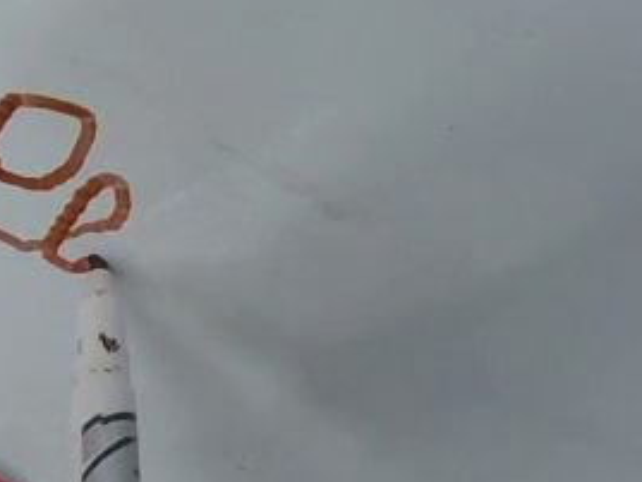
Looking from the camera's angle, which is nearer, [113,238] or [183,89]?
[183,89]

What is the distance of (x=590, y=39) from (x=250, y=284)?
0.067 metres

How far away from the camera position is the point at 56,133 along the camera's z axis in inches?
6.58

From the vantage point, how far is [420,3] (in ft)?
0.448

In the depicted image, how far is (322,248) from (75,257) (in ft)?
0.157

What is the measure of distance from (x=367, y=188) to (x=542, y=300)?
0.030 meters

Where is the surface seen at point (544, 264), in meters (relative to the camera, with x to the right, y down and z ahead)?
(0.031, 0.004, 0.154)

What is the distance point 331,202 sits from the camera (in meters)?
0.159

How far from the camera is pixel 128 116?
161 mm

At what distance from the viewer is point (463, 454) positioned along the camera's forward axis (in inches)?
7.16

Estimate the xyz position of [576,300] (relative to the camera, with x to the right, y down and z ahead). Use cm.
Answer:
(3.5, 0.9, 15.6)

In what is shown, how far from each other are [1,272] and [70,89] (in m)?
0.047

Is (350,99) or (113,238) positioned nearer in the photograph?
(350,99)

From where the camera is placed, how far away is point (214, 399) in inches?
7.63

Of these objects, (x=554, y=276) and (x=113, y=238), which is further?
(x=113, y=238)

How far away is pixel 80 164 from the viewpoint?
0.170 m

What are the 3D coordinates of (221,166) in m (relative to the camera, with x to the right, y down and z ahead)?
(-0.016, -0.011, 0.161)

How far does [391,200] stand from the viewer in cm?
15.5

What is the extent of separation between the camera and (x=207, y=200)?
16.6 centimetres

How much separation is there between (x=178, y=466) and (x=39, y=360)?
36 millimetres
